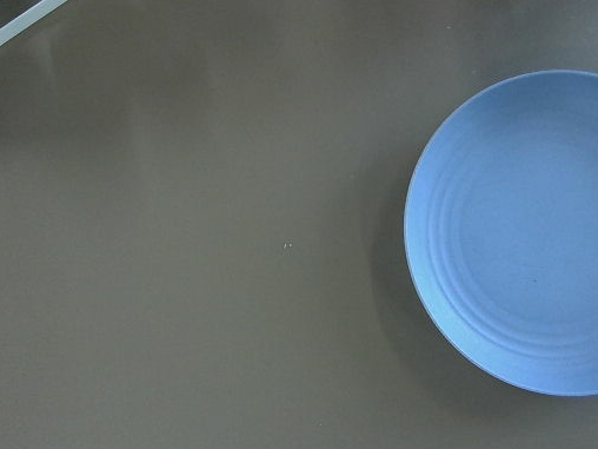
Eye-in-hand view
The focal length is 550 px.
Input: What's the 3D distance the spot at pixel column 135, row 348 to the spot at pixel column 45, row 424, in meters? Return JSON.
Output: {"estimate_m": 0.083}
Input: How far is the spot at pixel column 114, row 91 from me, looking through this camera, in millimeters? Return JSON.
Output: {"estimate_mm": 417}
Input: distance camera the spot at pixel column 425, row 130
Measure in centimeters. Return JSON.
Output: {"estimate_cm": 40.7}
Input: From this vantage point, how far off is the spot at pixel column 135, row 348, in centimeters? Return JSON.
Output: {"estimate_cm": 39.9}
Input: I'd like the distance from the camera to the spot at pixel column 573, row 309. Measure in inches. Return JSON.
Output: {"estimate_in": 15.3}
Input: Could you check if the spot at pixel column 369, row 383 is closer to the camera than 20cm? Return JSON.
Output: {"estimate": false}
